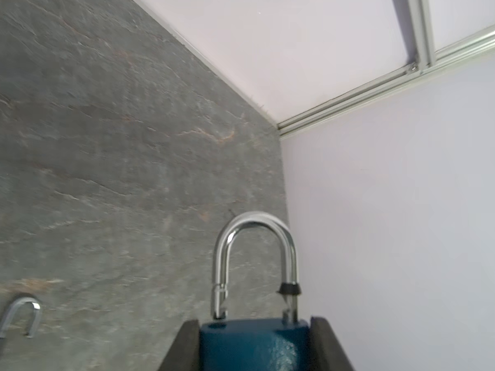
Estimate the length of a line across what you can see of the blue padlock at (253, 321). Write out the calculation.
True size ≈ 3.0 cm
Edges: (213, 321), (304, 321)
Size in pixels = 304 − 213 = 91 px
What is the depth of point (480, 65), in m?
0.607
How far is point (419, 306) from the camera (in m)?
0.563
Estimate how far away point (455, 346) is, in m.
0.521
